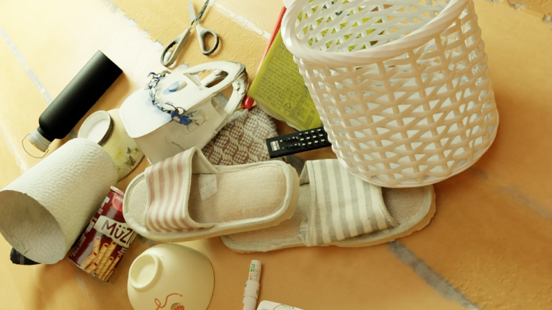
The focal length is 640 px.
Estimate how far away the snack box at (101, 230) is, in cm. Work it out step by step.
Opposite edges: (123, 193), (76, 266)
Physical span: about 12.6 cm
Apparent span = sqrt((123 - 76)^2 + (266 - 193)^2) = 87 px
Depth = focal length * physical span / apparent span = 640 * 12.6 / 87 = 92.7 cm
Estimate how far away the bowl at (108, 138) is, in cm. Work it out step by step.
Opposite edges: (90, 115), (137, 165)
Physical span: about 11.6 cm
Apparent span = sqrt((137 - 90)^2 + (165 - 115)^2) = 69 px
Depth = focal length * physical span / apparent span = 640 * 11.6 / 69 = 107.6 cm
